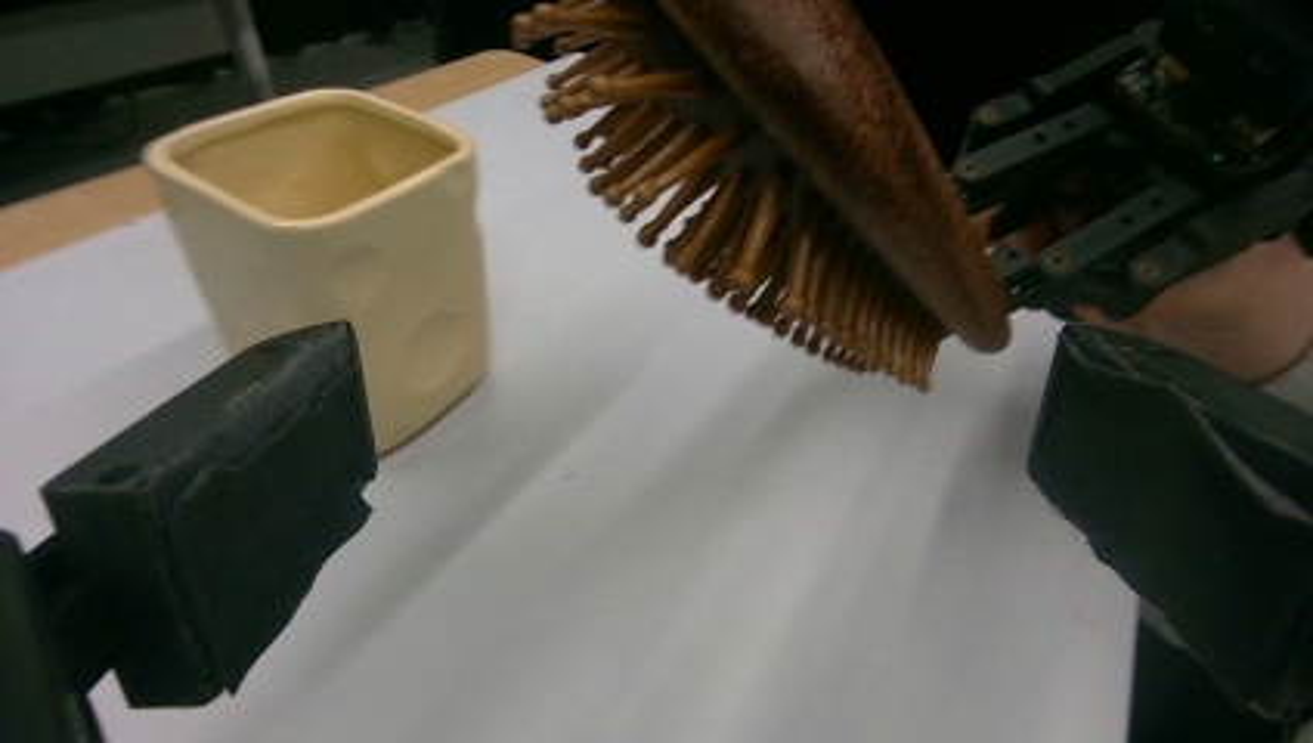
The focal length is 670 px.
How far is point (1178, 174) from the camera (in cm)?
19.0
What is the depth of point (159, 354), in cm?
29.6
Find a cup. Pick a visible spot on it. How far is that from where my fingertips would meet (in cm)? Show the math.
Where the fingertips would meet: at (686, 342), depth ≈ 10.8 cm
Cup: at (317, 187), depth ≈ 26.5 cm
Forward = object depth - fingertip depth = 26.5 - 10.8 = 15.7 cm
Right of the fingertips ≈ -13.9 cm
Down from the fingertips ≈ -6.9 cm
Straight-line distance = √(forward² + right² + down²) = √(15.7² + (-13.9)² + (-6.9)²) = 22.1 cm
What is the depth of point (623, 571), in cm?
24.2
